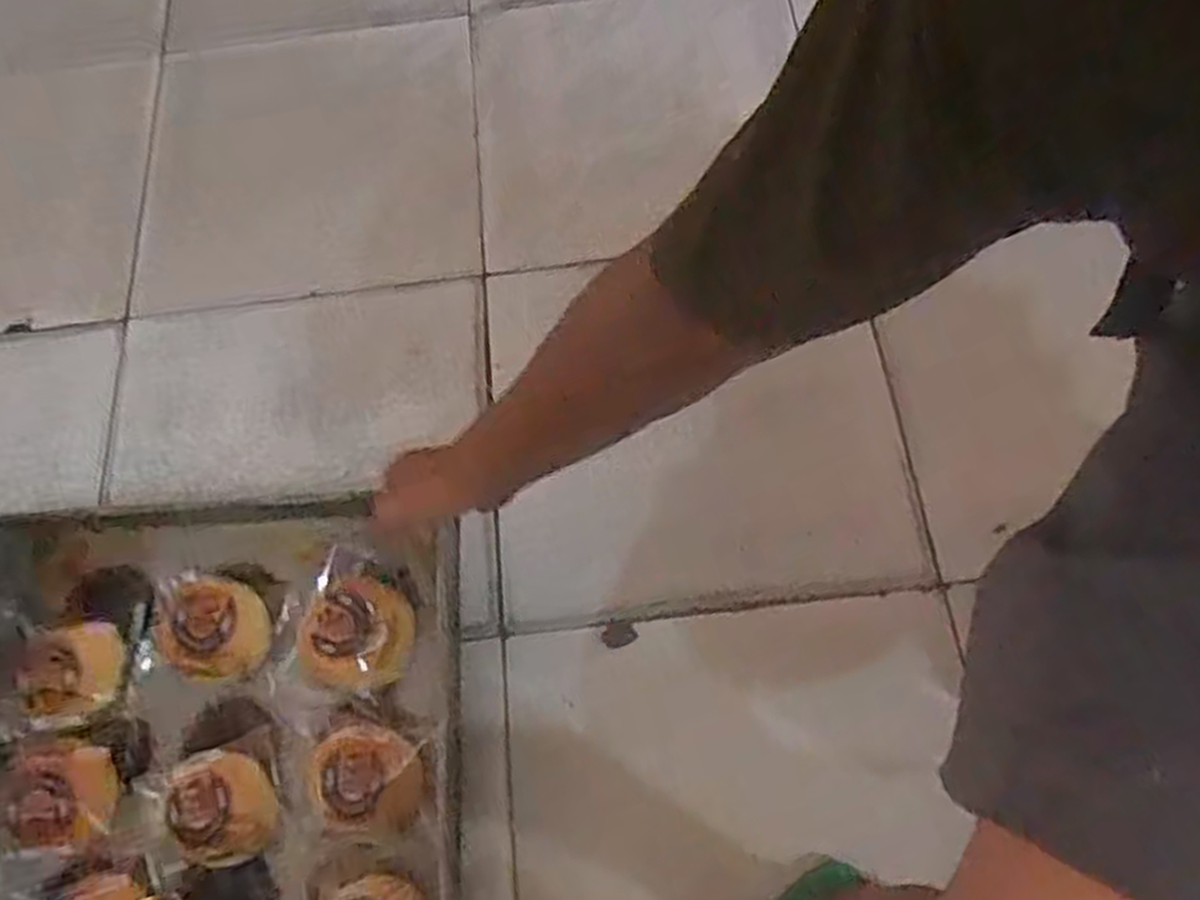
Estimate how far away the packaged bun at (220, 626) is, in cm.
76.6
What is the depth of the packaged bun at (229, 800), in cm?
72.5
